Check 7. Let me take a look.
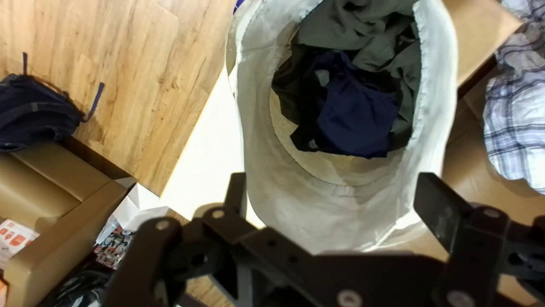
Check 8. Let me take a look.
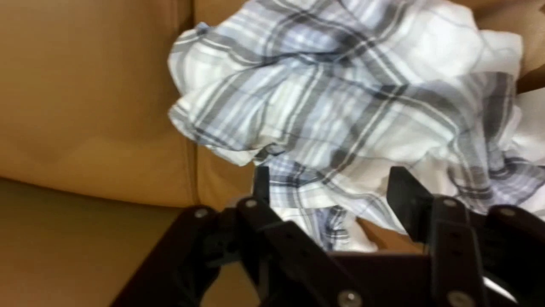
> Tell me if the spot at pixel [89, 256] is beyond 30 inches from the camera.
nope
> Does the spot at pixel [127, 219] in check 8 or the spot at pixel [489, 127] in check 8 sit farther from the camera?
the spot at pixel [127, 219] in check 8
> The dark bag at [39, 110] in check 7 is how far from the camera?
58.1 inches
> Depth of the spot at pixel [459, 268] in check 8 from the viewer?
3.1 inches
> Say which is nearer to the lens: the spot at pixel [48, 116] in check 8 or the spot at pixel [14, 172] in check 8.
the spot at pixel [48, 116] in check 8
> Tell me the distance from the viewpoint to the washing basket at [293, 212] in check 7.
23.7 inches
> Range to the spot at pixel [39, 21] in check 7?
57.5 inches
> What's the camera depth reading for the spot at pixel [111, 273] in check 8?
17.4 inches
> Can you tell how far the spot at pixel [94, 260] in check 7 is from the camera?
70.4 inches
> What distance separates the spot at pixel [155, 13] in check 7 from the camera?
51.1 inches
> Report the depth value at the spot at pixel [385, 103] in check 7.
25.1 inches
